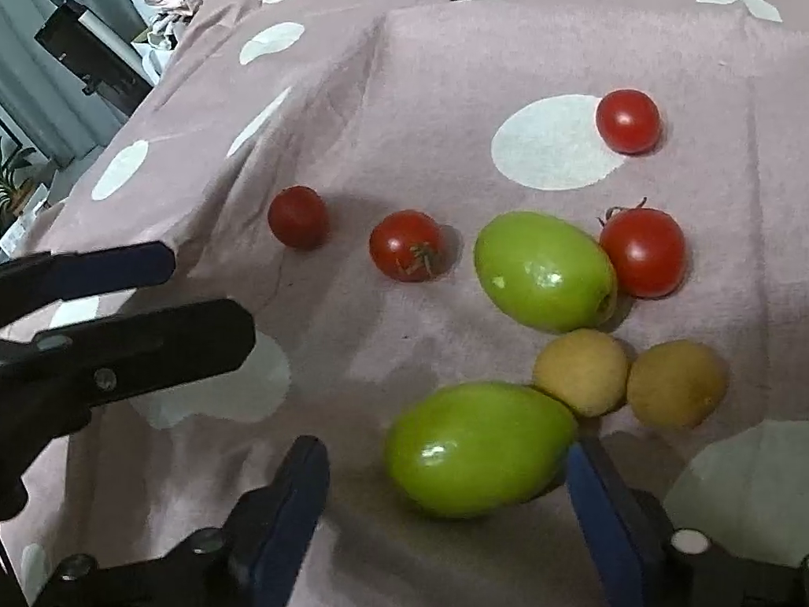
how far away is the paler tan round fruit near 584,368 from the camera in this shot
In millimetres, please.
Looks like 128 millimetres.

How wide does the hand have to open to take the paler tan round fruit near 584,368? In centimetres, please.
It measures about 2.6 centimetres.

